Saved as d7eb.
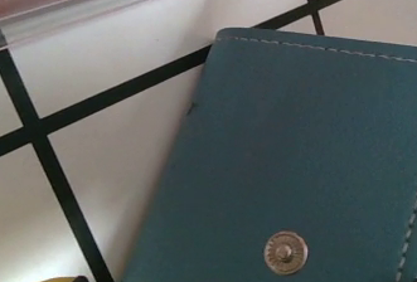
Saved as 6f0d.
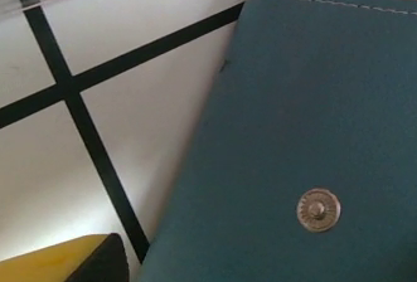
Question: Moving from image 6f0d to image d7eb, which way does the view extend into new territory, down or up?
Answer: up

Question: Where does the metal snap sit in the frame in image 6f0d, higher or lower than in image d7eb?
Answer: higher

